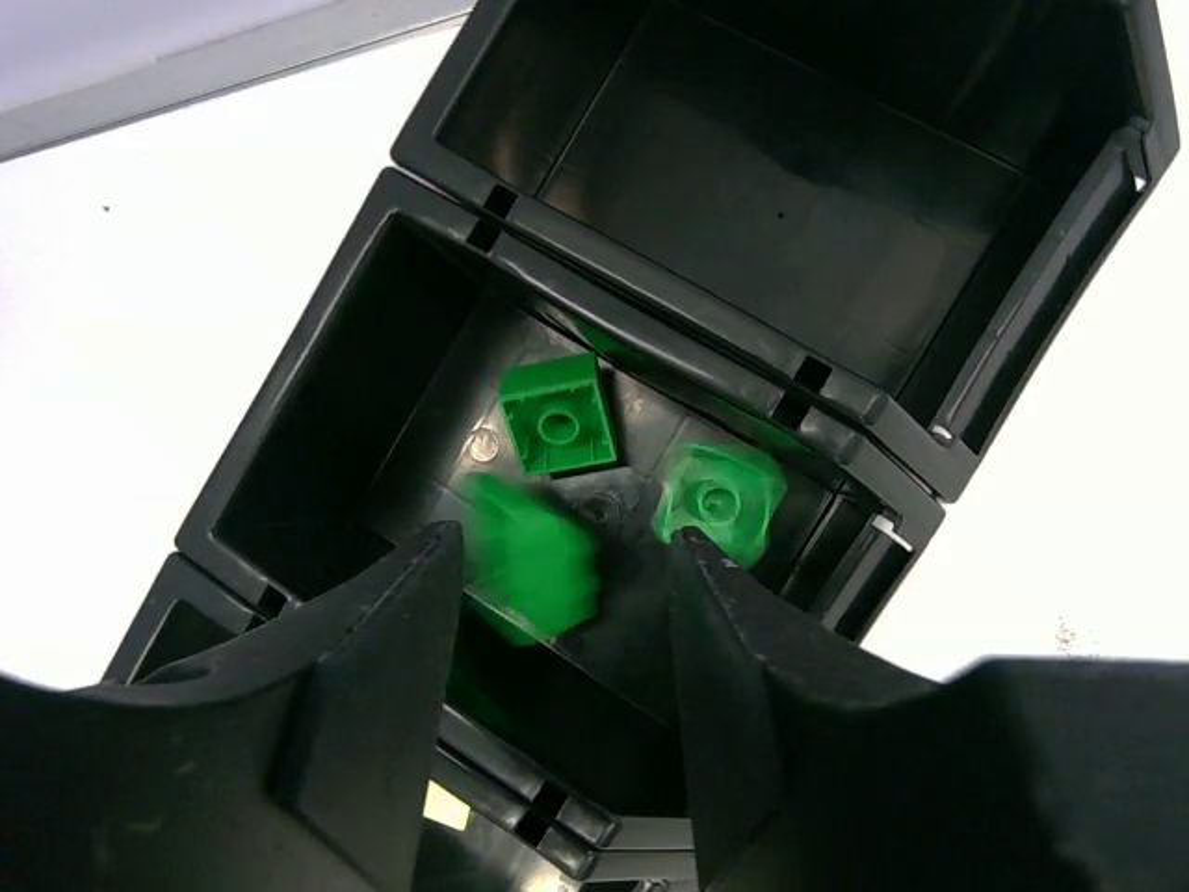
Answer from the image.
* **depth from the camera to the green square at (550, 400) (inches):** 9
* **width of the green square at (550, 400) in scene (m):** 0.03
